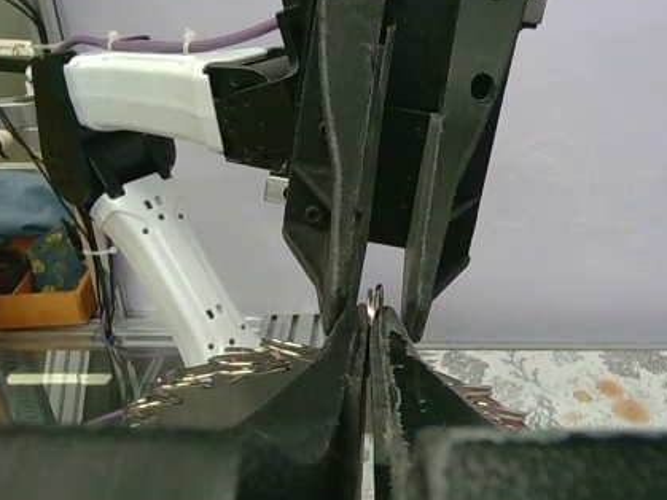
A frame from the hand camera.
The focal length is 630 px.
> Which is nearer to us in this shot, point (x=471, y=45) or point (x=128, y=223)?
Point (x=471, y=45).
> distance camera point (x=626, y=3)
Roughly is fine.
65 centimeters.
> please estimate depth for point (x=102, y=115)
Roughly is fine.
47 centimeters.
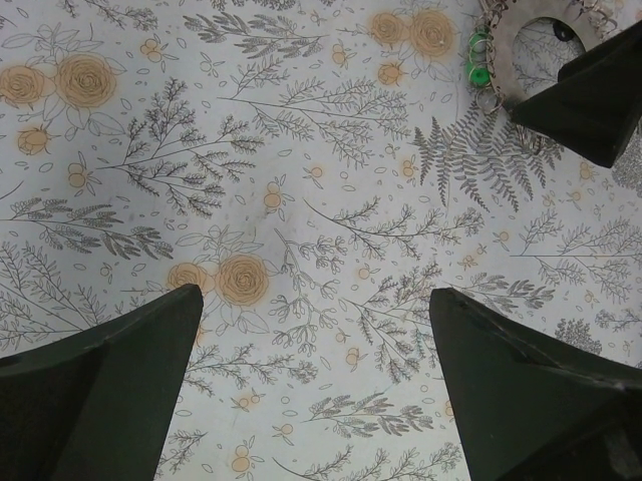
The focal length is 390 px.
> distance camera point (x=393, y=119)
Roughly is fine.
33 centimeters.
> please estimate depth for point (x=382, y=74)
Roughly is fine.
32 centimeters.
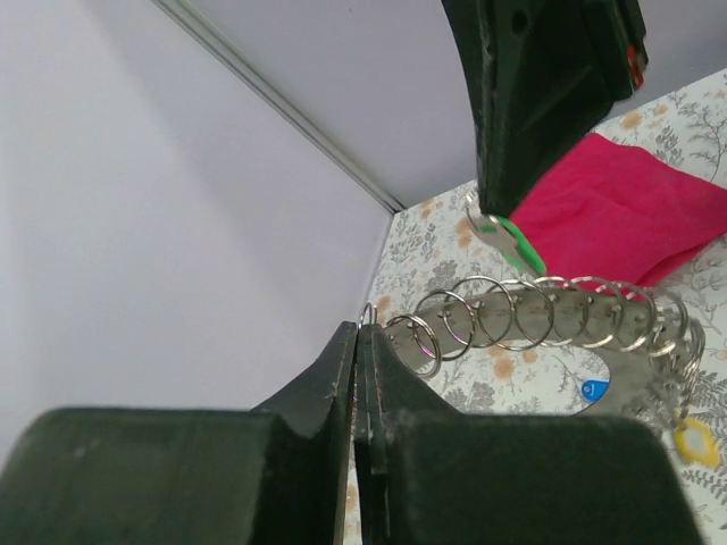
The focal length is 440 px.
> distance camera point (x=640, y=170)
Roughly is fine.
58 centimeters.
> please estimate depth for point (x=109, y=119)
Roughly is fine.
68 centimeters.
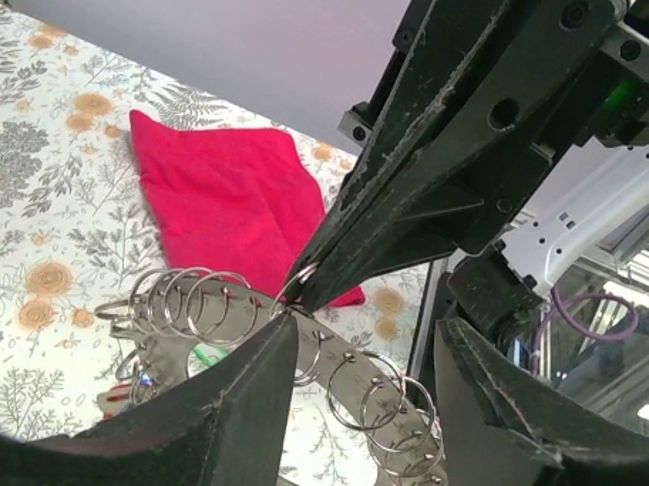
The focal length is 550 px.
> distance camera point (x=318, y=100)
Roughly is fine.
83 centimeters.
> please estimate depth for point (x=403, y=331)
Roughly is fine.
63 centimeters.
